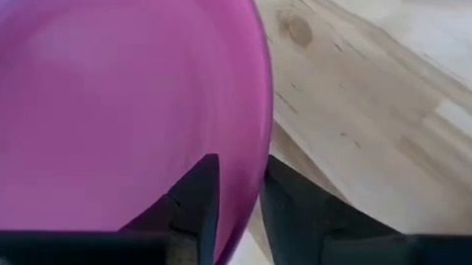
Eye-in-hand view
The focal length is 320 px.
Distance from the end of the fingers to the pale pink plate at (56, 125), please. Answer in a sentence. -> Distance from the claw tips to the pale pink plate at (56, 125) is estimated at 0.100 m.
